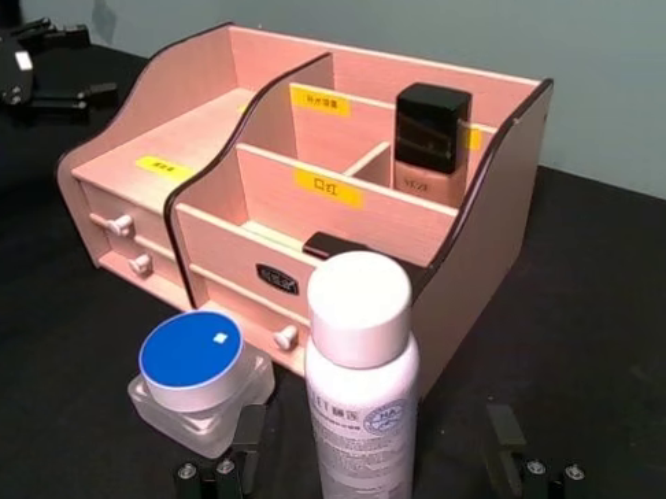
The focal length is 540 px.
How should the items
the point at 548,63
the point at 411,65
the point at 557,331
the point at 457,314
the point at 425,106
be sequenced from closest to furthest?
the point at 425,106 < the point at 457,314 < the point at 557,331 < the point at 411,65 < the point at 548,63

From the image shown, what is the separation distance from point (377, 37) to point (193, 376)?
428mm

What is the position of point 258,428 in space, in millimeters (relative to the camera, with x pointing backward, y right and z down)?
(-150, -21, 50)

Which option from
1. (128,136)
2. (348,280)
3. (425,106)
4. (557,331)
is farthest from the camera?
(128,136)

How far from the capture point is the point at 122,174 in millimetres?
376

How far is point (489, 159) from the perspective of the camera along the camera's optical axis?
273 millimetres

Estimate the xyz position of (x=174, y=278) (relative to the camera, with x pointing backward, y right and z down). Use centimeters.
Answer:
(-39.3, -11.4, 2.1)

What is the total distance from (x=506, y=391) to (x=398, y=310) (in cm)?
17.3

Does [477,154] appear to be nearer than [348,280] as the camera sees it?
No

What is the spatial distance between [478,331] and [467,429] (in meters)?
0.075

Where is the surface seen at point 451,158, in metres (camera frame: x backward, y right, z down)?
(-0.300, 0.066, -0.051)

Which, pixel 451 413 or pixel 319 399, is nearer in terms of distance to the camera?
pixel 319 399

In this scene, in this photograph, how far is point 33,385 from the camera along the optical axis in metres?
0.342

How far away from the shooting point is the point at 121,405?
0.326m

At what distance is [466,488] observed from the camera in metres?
0.273

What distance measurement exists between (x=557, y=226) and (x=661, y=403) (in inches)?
6.74

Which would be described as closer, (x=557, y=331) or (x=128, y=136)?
(x=557, y=331)

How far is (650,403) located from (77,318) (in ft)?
1.230

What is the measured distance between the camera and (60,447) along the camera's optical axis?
307 mm

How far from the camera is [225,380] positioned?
27.3 centimetres

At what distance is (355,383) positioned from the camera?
0.187 metres

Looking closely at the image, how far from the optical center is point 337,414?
0.195 m

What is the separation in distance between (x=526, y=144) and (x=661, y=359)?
15.7 cm
